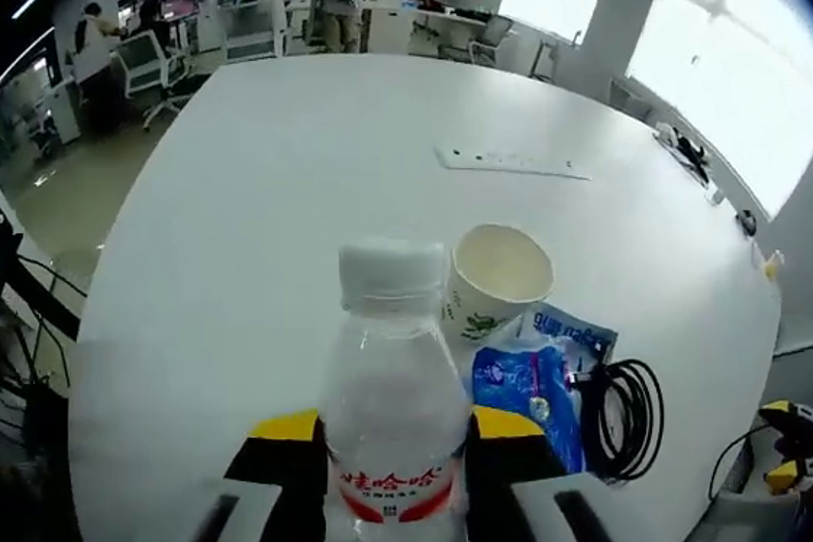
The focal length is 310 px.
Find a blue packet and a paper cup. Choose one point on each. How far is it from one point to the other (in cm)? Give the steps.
Blue packet: pixel (518, 381), depth ≈ 19.6 cm
Paper cup: pixel (500, 273), depth ≈ 20.6 cm
Offset in the image plane ≈ 7.8 cm
Depth offset = 20.6 - 19.6 = 1.0 cm
Total distance = sqrt(offset in the image plane^2 + depth offset^2) = sqrt(7.8^2 + 1.0^2) = 7.9 cm
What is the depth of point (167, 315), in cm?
21.7
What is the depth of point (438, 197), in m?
0.34
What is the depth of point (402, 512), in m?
0.09
